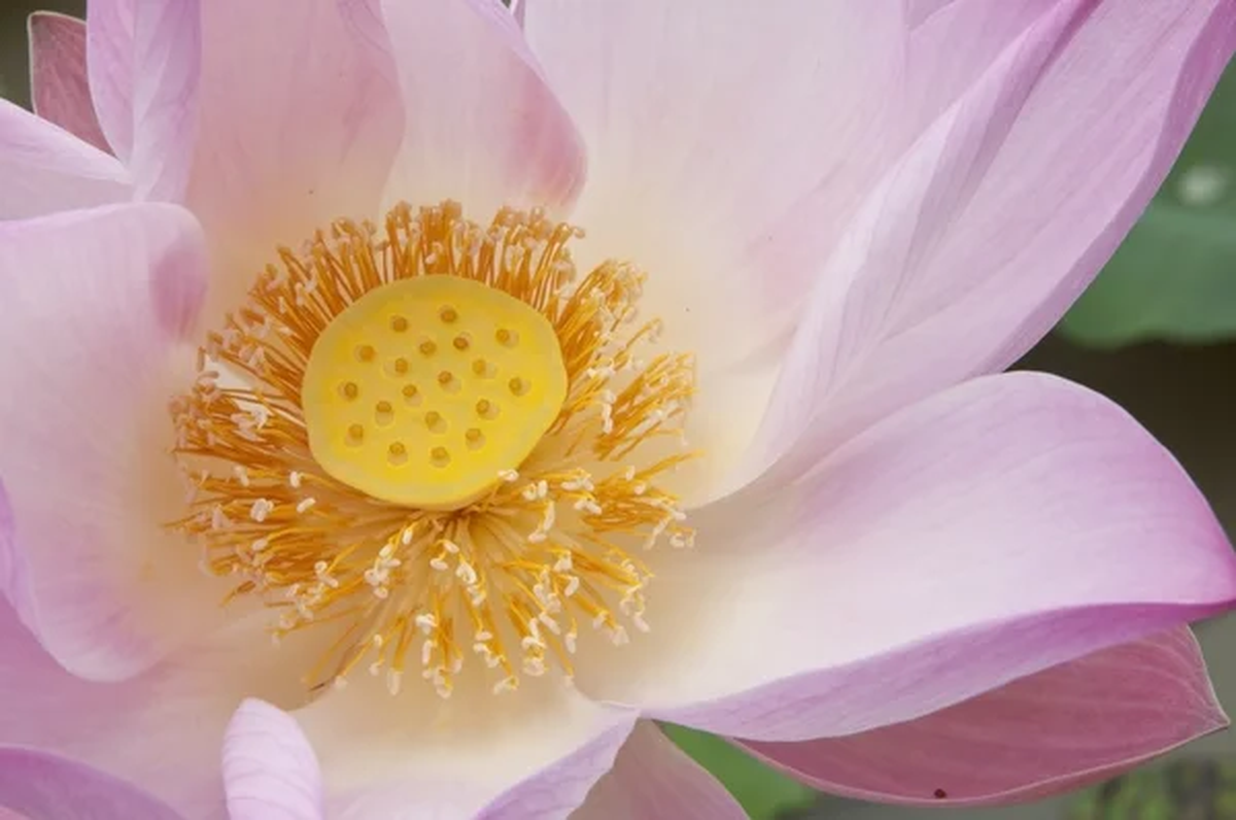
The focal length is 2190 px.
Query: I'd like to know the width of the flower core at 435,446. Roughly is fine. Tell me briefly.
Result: Roughly 6 cm.
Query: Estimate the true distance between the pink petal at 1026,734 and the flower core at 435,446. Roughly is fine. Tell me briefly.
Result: Estimated: 8 cm.
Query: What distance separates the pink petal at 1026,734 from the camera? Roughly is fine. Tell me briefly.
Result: About 26 cm from the camera.
